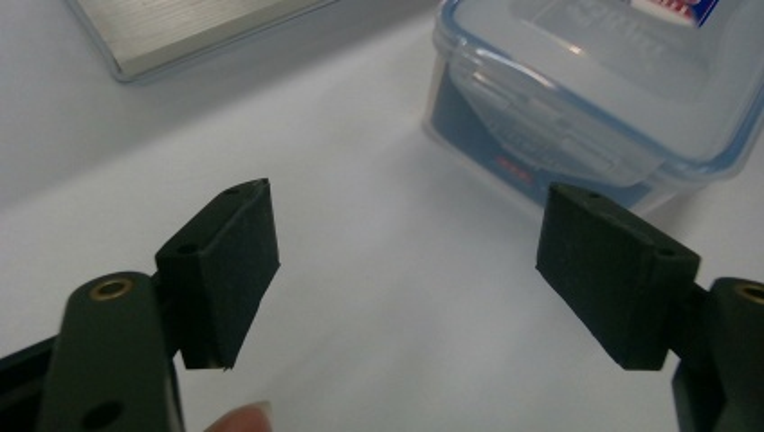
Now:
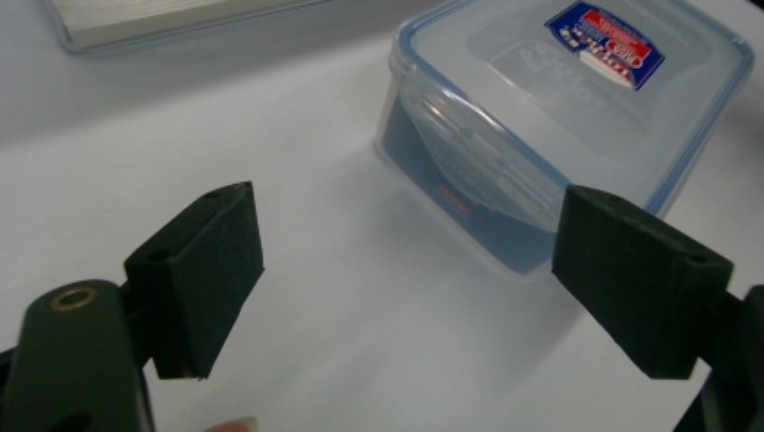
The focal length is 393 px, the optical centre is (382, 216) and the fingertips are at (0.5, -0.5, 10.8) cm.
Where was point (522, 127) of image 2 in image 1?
[579, 83]
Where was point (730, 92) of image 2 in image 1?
out of view
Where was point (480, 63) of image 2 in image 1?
[527, 26]
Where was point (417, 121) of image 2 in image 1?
[468, 95]
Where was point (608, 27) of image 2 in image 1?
out of view
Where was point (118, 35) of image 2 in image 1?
[161, 58]
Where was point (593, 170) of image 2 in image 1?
[663, 117]
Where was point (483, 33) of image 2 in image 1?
out of view
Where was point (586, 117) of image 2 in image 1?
[647, 64]
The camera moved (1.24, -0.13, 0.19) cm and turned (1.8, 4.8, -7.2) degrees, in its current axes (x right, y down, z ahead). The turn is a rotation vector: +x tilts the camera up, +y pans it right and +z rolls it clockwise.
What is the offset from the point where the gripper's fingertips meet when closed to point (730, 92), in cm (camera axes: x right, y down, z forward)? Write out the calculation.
Match in image 1: out of view, so can't triangulate
Estimated depth ~ 18.9 cm
Right of the camera ~ 17.0 cm
Down from the camera ~ -6.0 cm
From the fingertips = (right, down, depth) - fingertips = (17.0, -6.0, 18.9) - (0.5, -0.5, 10.8) = (16.5, -5.5, 8.1) cm
Between the fingers? no
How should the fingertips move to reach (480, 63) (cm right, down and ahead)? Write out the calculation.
Match in image 1: (527, 26)
Lens distortion: small
With the camera's turn undone = (527, 26) rotated by (-1.8, -4.8, 7.2) degrees = (510, 63)
Disparity in x = 510 - 480 = 30 px
Pixels from centre = 510 - 382 = 128 px
Depth = (focal length * move right - pixels from centre * move ahead) / disparity = (393 * 1.24 - 128 * 0.19) / 30 = (487.32 - 24.32) / 30 = 463 / 30 = 15.4 cm
Right of the camera = (x - centre x) * depth / focal length = (480 - 382) * 15.4 / 393 = 3.8 cm
Down from the camera = (y - centre y) * depth / focal length = (63 - 216) * 15.4 / 393 = -6.0 cm
From the fingertips = (right, down, depth) - fingertips = (3.8, -6.0, 15.4) - (0.5, -0.5, 10.8) = (3.3, -5.5, 4.6) cm
Between the fingers? no
